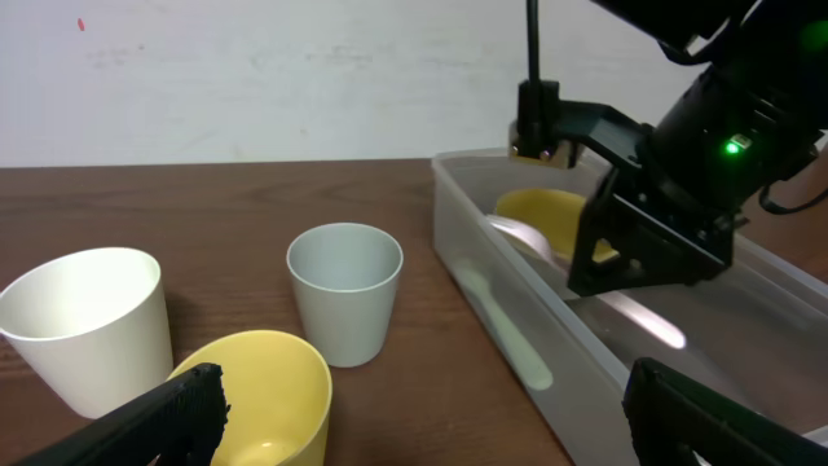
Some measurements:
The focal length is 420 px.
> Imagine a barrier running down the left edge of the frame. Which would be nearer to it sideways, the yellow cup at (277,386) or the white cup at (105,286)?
the white cup
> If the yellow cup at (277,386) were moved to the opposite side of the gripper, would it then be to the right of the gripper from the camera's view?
yes
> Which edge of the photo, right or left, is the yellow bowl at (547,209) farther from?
left
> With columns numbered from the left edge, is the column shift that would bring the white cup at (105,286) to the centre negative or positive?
positive
